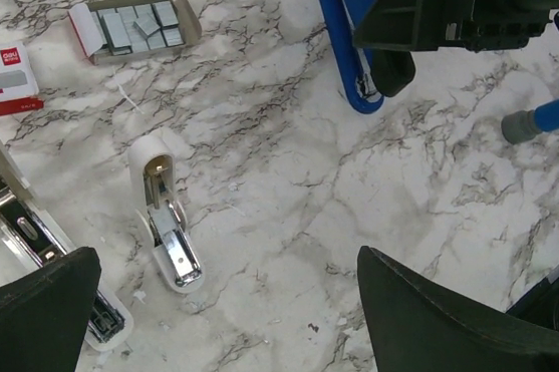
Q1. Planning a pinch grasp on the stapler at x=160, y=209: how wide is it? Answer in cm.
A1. 2.8 cm

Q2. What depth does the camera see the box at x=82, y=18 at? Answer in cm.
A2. 28.2 cm

